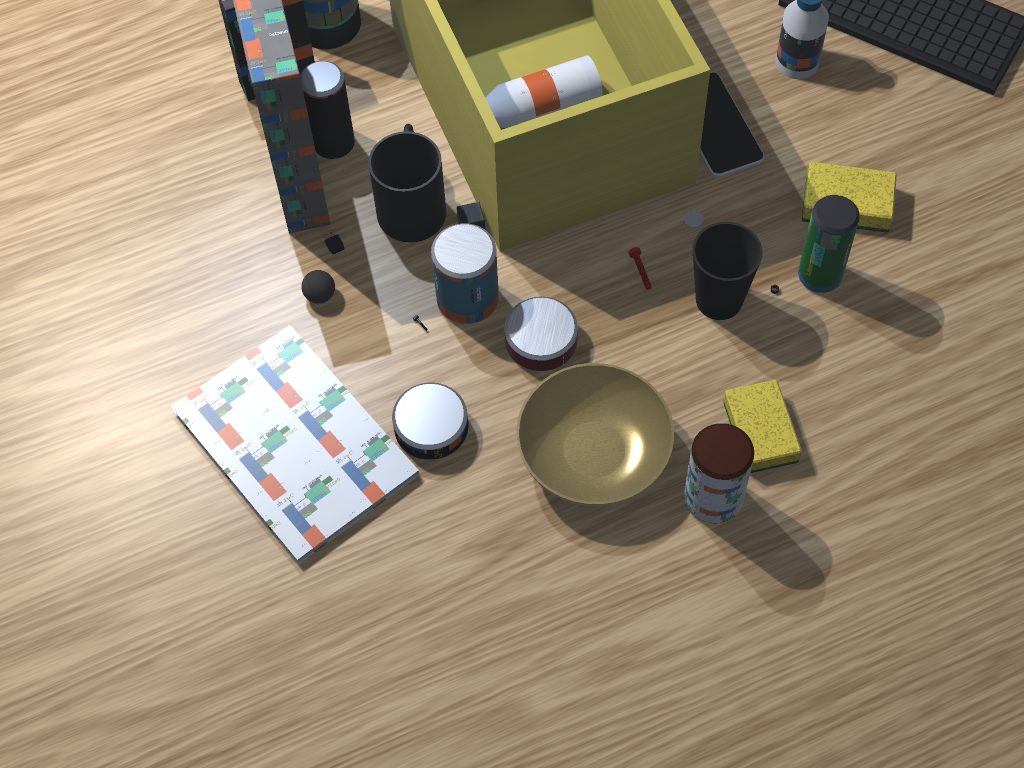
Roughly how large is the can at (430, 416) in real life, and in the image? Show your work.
Actual span ≈ 8.8 cm
Endpoints: (430, 383), (430, 459)
Apparent span = 459 − 383 = 76 px
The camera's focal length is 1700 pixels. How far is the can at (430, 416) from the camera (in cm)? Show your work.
Distance = focal length × actual span / apparent span = 1700 × 8.8 / 76 = 196.8 cm
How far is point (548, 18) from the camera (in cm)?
222.2
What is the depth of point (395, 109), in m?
2.16
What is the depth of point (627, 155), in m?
1.99
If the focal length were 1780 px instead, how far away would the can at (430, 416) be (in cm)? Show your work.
Distance = focal length × actual span / apparent span = 1780 × 8.8 / 76 = 206.1 cm
